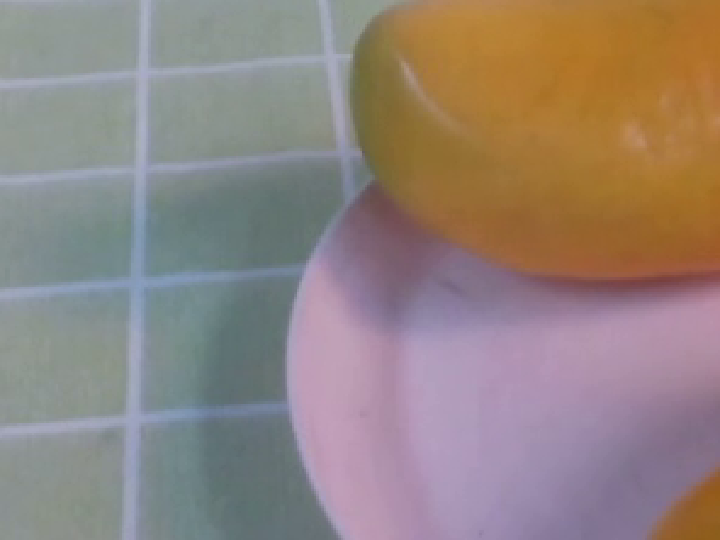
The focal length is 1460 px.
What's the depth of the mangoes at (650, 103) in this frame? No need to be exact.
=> Its depth is about 26 cm.
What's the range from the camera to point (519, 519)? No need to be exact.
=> 26 cm.
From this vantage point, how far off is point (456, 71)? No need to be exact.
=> Around 27 cm.
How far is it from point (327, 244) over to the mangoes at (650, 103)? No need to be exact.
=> Looks like 7 cm.
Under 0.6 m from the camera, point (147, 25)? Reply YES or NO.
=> YES
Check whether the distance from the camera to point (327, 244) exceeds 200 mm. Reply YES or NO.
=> YES
